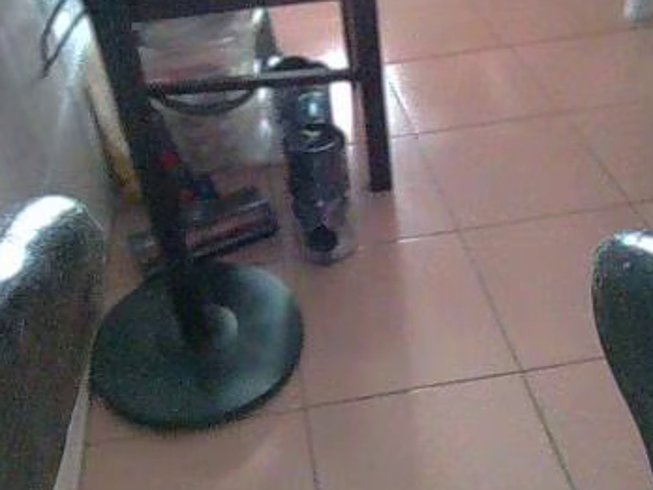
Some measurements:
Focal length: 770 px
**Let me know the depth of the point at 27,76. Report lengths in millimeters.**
896

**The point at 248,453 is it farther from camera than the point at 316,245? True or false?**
false

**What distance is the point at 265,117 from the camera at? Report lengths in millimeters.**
1263

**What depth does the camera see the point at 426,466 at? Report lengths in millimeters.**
904

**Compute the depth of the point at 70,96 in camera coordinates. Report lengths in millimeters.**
1072

